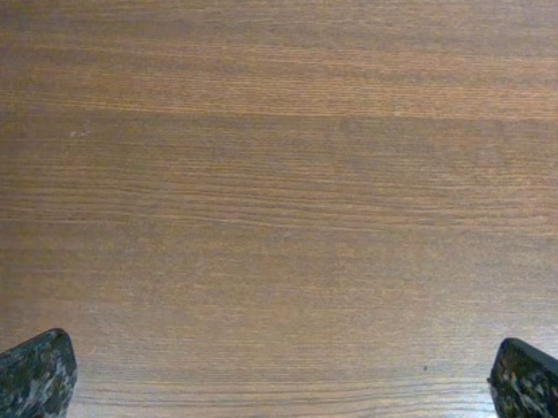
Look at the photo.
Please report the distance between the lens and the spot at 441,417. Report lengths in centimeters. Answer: about 38.0 cm
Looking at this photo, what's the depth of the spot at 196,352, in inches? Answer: about 15.5 in
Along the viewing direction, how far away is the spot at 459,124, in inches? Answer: about 15.7 in
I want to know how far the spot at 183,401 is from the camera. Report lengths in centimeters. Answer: about 39.2 cm
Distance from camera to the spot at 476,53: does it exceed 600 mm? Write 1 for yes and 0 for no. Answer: 0
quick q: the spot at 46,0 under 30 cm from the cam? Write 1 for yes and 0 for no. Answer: 0
